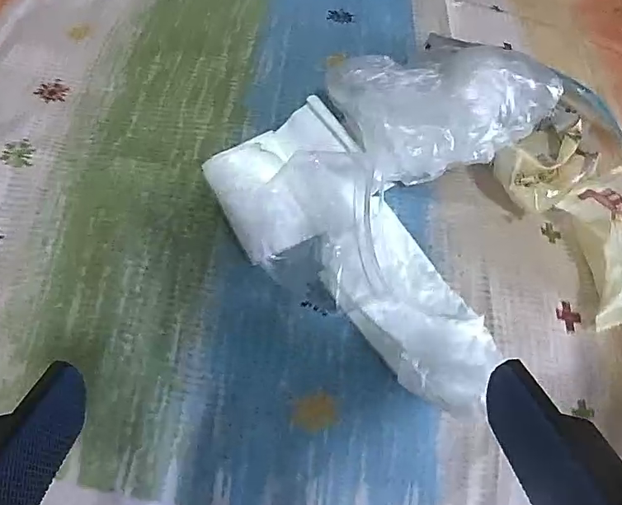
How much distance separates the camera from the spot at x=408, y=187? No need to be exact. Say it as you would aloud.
thirty centimetres
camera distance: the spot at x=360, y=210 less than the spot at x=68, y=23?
yes
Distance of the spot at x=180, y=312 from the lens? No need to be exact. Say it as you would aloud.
twenty-four centimetres
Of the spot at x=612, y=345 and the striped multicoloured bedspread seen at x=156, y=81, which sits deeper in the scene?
the striped multicoloured bedspread seen at x=156, y=81
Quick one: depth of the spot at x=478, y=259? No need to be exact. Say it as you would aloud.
twenty-eight centimetres
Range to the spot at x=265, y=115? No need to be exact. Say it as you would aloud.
thirty-one centimetres
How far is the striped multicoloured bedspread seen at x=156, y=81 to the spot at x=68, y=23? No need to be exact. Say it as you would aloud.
eleven centimetres
